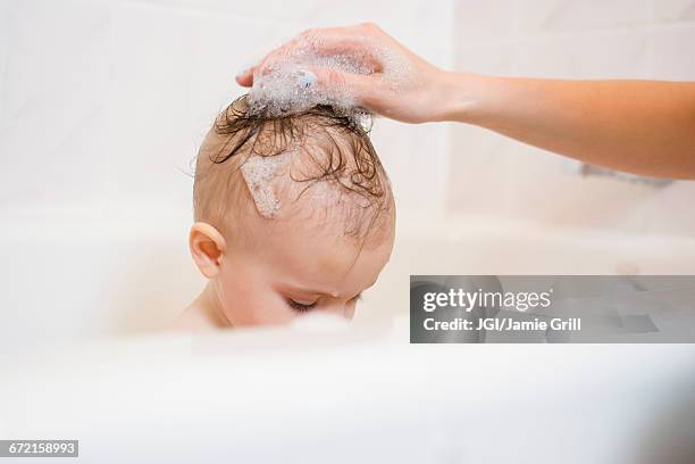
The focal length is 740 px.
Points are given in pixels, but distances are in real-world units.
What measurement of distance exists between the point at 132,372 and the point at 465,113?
456 mm

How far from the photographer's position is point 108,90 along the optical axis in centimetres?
107

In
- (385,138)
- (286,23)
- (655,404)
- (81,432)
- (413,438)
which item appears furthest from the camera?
(286,23)

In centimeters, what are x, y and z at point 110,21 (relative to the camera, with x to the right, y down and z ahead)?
(-34, -30, 105)

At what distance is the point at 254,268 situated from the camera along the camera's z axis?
0.74m

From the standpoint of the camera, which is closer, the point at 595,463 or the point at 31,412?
the point at 31,412

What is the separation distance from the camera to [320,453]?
0.54 m

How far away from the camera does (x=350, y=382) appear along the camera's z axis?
0.57m

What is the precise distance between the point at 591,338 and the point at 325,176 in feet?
1.10

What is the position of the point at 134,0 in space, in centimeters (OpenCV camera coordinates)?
(-31, -33, 106)

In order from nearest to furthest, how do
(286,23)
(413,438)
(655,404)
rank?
(413,438) < (655,404) < (286,23)

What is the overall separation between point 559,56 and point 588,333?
0.54 metres

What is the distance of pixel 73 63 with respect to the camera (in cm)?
103

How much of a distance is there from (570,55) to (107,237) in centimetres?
75

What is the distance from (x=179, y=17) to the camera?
1076mm

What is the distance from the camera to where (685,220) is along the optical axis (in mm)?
1060

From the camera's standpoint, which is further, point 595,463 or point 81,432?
point 595,463

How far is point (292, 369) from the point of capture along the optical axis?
0.56 metres

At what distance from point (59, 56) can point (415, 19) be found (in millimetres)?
573

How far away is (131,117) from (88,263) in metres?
0.22

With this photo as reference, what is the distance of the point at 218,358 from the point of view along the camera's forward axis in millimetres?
568

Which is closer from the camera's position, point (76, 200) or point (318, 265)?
point (318, 265)

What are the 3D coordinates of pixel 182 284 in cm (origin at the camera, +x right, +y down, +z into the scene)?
(-21, 7, 92)
